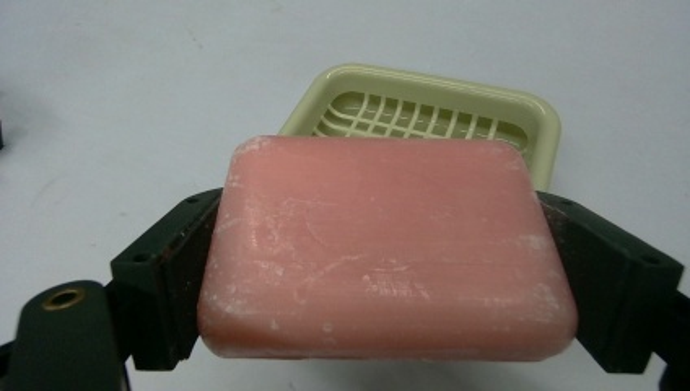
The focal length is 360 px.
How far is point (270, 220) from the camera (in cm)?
7.3
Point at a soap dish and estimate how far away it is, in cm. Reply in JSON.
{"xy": [365, 101], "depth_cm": 19.7}
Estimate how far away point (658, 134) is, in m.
0.178
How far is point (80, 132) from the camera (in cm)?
25.4
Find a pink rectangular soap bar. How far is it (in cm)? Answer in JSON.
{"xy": [384, 256], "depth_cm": 6.8}
